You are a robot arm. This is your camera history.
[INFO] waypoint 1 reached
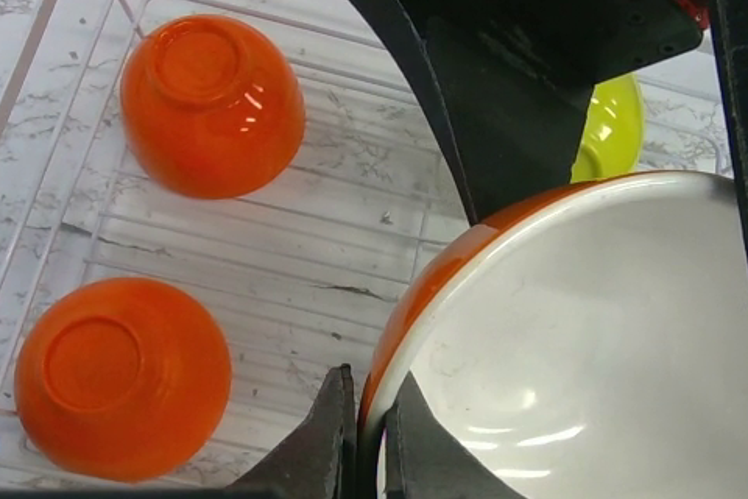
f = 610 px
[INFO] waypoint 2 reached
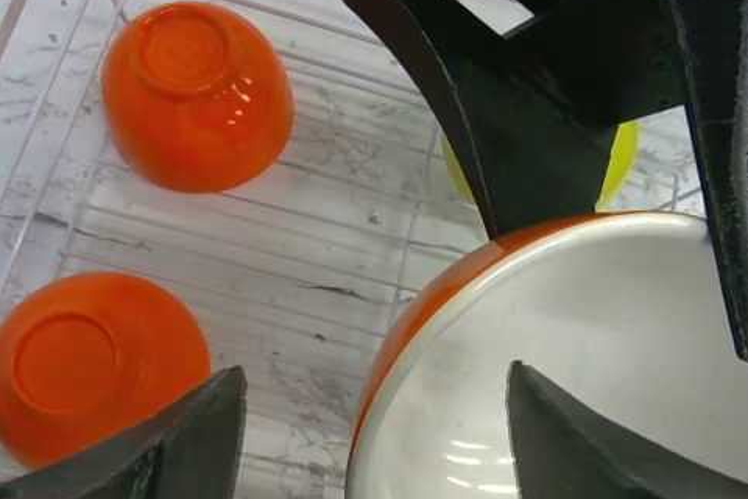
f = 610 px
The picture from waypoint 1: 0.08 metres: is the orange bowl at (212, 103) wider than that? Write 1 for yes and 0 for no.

1

